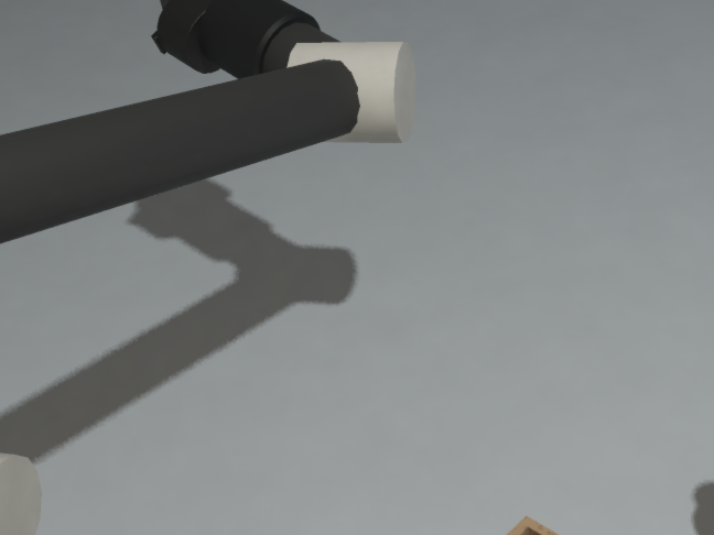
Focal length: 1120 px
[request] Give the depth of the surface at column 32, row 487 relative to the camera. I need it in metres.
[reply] 0.724
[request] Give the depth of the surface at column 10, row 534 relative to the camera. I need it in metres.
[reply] 0.701
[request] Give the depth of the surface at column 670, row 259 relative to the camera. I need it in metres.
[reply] 1.093
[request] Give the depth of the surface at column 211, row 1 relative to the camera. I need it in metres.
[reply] 0.900
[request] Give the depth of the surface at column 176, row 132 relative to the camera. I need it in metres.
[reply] 0.677
